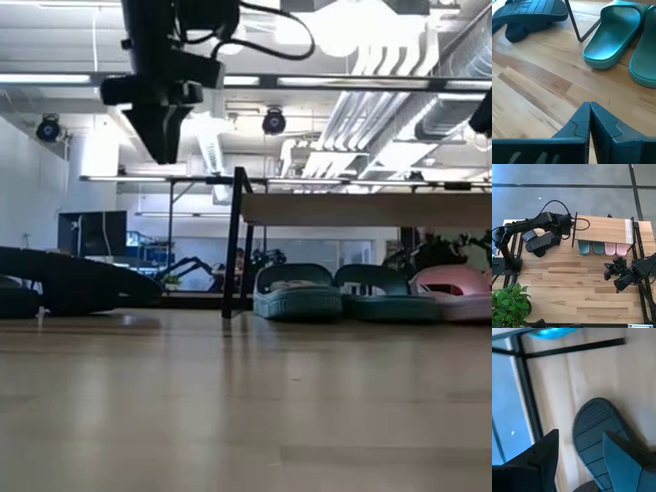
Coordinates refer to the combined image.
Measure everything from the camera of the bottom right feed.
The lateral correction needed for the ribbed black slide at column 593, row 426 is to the right.
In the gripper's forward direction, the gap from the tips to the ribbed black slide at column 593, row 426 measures 139 mm.
